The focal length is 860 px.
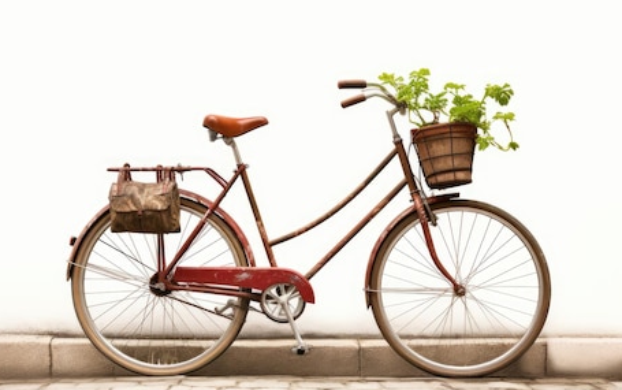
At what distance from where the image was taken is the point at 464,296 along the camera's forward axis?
16.3 feet

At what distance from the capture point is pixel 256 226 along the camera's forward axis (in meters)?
5.28

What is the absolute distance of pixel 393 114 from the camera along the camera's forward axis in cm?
489

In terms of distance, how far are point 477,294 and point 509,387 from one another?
2.04 ft

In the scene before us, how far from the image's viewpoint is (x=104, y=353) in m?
5.05

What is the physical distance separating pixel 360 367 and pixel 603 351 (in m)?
1.48

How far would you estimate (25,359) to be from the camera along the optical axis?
16.9 ft

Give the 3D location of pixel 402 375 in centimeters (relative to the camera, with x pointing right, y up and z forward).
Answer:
(55, -108, 516)

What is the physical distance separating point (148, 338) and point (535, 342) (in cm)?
236

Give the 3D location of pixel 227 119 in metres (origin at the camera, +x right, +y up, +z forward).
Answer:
(-0.47, 0.42, 4.81)

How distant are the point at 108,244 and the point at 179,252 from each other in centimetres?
49

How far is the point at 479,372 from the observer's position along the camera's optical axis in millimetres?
4986

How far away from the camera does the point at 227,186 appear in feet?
16.1

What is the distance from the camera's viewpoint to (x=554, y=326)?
5.32 metres

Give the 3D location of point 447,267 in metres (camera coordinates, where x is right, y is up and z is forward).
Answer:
(0.83, -0.44, 5.23)

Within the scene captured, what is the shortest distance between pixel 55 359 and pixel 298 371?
4.80 ft

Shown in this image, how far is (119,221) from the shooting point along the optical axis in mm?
4796

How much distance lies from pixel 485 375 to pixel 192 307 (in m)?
1.82
